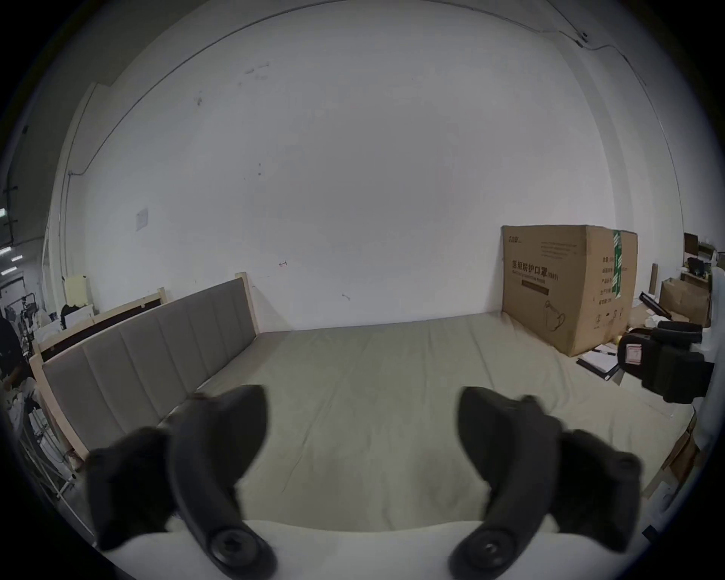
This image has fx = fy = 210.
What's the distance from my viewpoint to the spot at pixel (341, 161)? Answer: 988 millimeters.
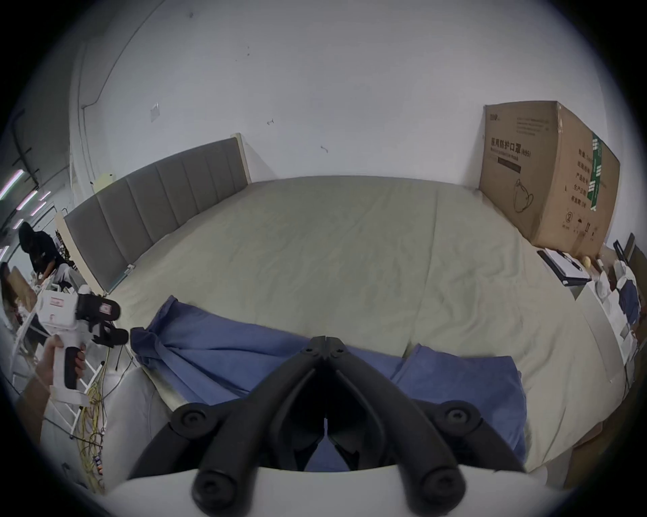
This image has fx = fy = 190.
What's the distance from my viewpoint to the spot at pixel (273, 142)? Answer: 1055 millimeters.
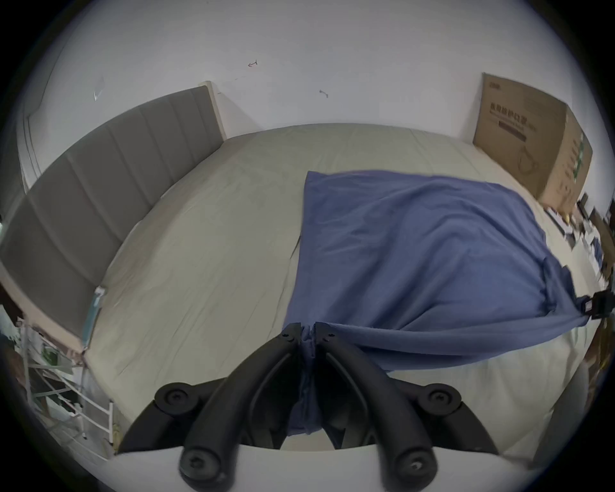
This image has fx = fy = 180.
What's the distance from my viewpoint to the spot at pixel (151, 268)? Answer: 266 millimeters.
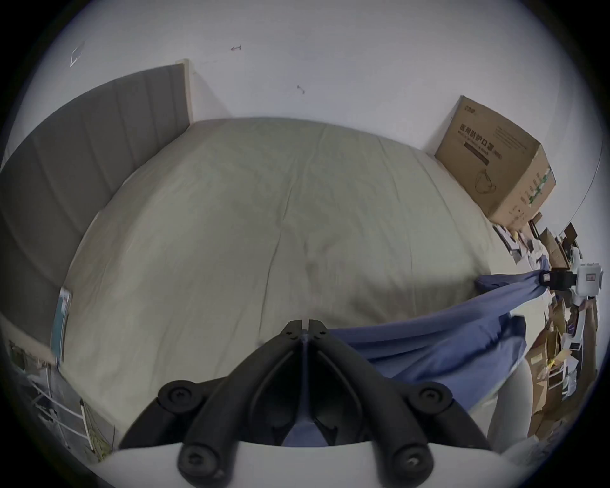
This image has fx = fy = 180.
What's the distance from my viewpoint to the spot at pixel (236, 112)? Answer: 736 millimeters.
